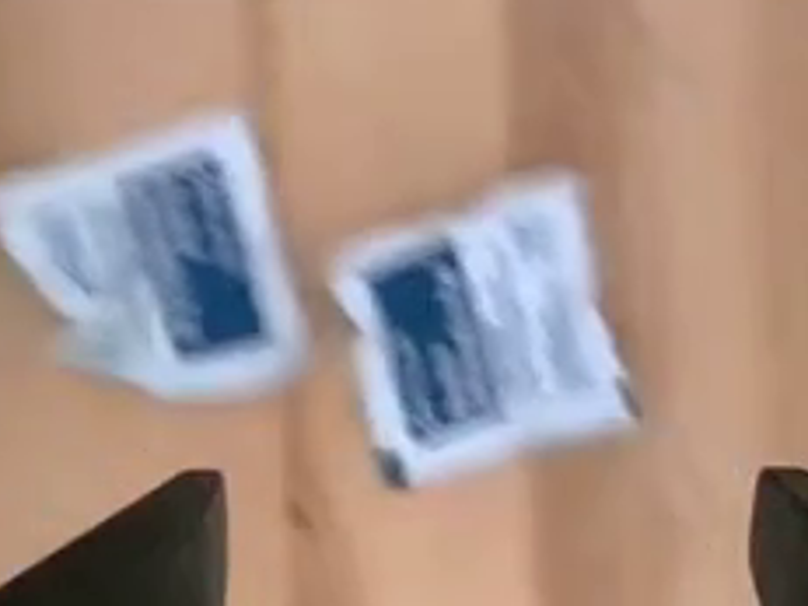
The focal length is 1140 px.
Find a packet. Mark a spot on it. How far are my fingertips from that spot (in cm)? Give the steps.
Where the fingertips would meet: pixel (485, 507), depth ≈ 11.0 cm
Packet: pixel (491, 380), depth ≈ 20.5 cm
Ahead = object depth - fingertip depth = 20.5 - 11.0 = 9.5 cm
Right of the fingertips ≈ 1.0 cm
Down from the fingertips ≈ -0.6 cm
Distance = sqrt(ahead^2 + right^2 + down^2) = sqrt(9.5^2 + 1.0^2 + (-0.6)^2) = 9.6 cm
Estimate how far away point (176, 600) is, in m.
0.086
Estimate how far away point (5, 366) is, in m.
0.202
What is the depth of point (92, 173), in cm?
19.7
